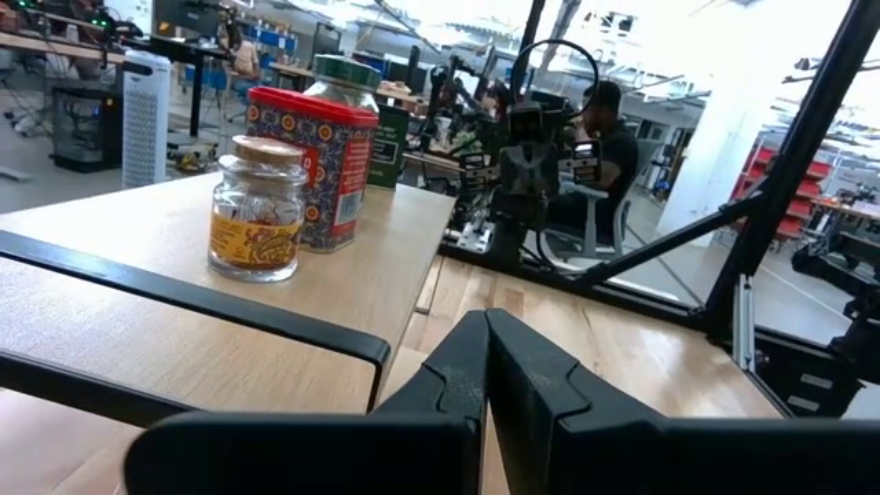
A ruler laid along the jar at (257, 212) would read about 6.8 centimetres.
